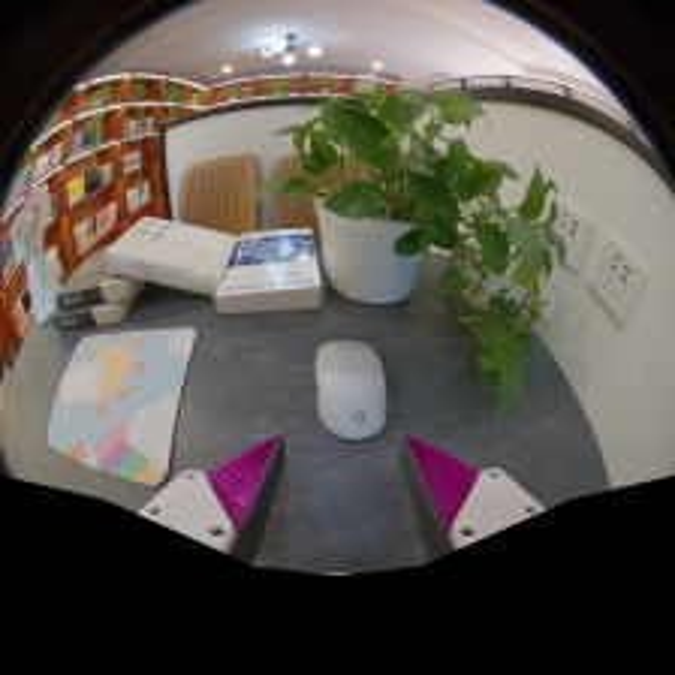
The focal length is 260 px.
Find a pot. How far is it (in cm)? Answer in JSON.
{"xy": [372, 257], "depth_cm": 30.0}
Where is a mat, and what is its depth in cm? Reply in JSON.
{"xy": [122, 402], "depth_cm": 21.2}
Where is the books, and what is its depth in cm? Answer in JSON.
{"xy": [272, 272], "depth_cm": 35.0}
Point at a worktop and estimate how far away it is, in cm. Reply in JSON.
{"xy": [257, 408], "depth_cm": 23.4}
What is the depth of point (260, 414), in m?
0.230
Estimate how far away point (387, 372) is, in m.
0.276
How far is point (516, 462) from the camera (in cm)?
19.5
